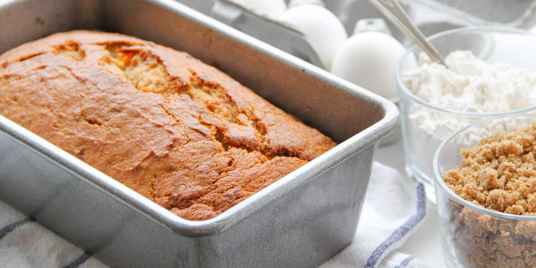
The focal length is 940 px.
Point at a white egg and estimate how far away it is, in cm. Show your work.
Location: (372, 61)
Opposite edges: (335, 55), (416, 67)
Span in the image = √((416 − 335)² + (67 − 55)²) = 82 px
Physical span ≈ 4.6 cm
Depth = focal length × physical span / span in the image = 940 × 4.6 / 82 = 52.7 cm
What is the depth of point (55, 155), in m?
0.410
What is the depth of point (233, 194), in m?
0.423
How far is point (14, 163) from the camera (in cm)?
44.8
